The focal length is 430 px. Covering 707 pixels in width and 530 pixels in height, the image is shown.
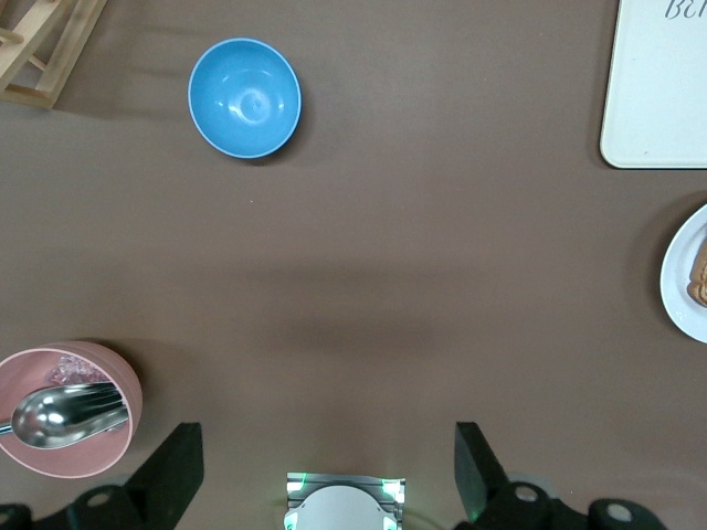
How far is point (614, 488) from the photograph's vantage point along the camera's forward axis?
694 millimetres

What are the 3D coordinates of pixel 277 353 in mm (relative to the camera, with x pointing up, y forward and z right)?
(-126, 640, -118)

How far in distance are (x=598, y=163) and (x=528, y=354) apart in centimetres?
28.4

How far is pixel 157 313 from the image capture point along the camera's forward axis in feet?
2.055

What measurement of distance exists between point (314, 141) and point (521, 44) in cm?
28.7

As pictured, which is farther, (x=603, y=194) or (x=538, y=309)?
(x=538, y=309)

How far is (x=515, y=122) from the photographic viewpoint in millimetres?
552

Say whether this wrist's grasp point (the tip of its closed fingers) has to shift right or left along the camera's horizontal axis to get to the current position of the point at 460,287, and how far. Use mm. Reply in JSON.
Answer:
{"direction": "right", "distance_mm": 157}

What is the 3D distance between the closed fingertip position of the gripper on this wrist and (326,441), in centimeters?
55.6

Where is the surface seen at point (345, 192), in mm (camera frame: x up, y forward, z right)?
(104, 579, -16)

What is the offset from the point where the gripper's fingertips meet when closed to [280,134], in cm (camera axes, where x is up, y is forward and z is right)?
(23.3, 37.3, -8.6)

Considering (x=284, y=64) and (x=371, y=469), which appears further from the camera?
(x=371, y=469)

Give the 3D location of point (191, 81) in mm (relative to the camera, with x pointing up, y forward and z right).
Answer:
(220, 495, -193)

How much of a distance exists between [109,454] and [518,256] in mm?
640

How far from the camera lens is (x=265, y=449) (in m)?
0.685

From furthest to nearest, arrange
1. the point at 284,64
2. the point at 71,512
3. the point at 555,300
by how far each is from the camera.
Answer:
1. the point at 555,300
2. the point at 284,64
3. the point at 71,512

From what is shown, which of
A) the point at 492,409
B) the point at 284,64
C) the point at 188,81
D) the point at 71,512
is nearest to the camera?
the point at 71,512

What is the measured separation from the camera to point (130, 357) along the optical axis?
64.5 cm

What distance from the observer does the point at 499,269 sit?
60.3 cm

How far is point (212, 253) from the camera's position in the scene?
1.977 ft

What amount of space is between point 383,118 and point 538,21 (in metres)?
0.220

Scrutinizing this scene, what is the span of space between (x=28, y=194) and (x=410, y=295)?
1.800ft

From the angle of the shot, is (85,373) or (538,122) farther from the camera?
(85,373)

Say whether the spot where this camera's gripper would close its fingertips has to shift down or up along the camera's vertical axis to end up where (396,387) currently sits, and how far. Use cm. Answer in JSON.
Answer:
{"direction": "down", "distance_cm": 11.6}

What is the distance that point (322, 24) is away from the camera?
1.726ft

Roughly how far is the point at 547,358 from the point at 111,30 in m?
0.741

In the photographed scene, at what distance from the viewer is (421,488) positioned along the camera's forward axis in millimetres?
699
